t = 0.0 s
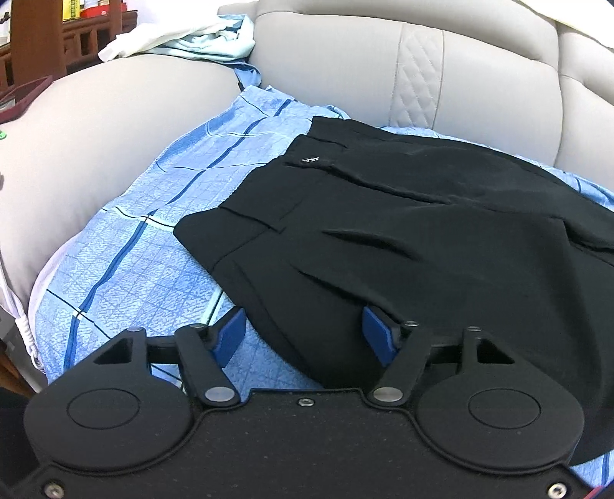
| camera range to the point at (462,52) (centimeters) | 38.2 |
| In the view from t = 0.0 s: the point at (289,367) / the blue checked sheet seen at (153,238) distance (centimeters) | 15.7 |
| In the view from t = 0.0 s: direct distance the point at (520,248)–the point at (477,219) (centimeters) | 4.4 |
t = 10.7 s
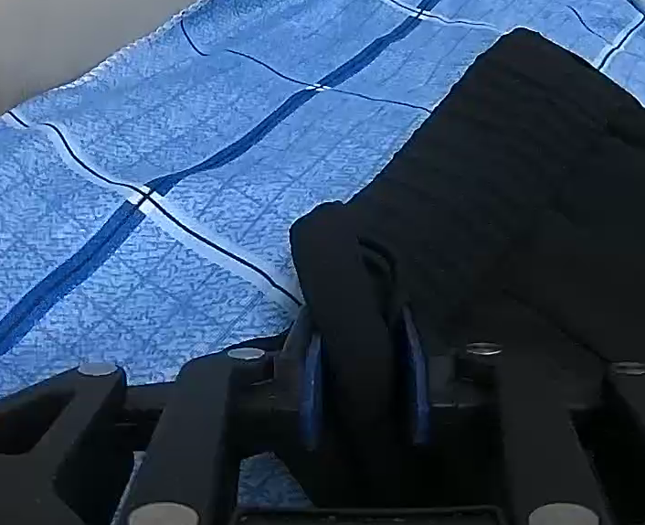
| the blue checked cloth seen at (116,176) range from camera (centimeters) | 22.3 |
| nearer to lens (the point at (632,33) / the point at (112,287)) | point at (112,287) |
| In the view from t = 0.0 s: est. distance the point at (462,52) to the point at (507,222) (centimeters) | 39.5 |
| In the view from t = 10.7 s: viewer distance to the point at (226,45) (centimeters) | 30.7 |
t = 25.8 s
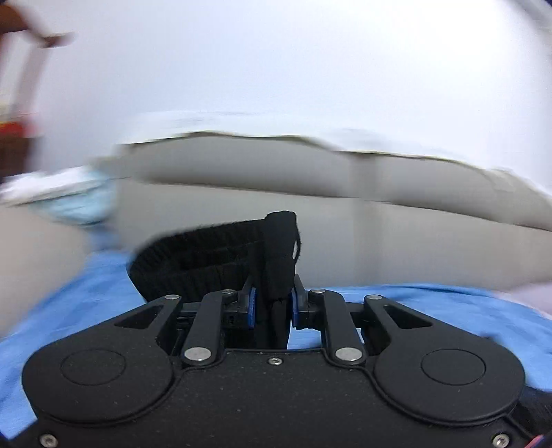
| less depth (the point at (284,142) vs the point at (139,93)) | point at (284,142) |
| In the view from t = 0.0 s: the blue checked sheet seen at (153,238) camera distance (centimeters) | 21.8 |
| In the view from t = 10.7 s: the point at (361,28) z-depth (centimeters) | 33.7 |
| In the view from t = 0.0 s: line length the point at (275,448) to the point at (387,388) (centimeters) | 3.2 |
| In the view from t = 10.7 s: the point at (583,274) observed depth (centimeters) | 16.6 |
